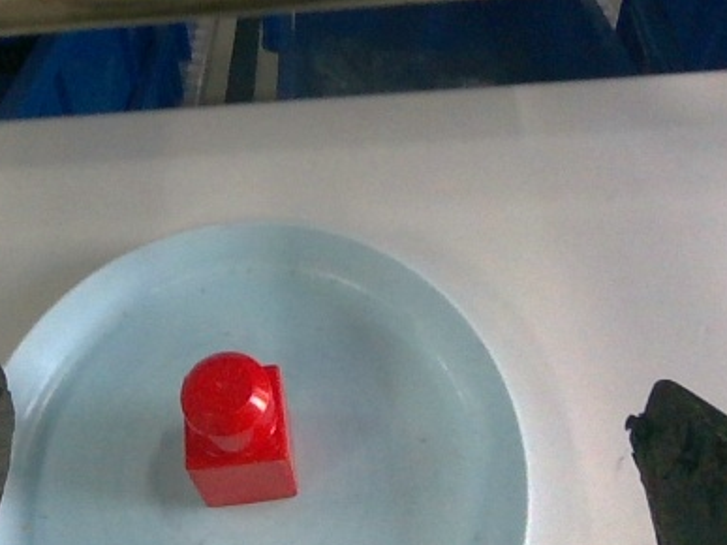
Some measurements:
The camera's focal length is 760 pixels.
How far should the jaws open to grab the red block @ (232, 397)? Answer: 3.2 centimeters
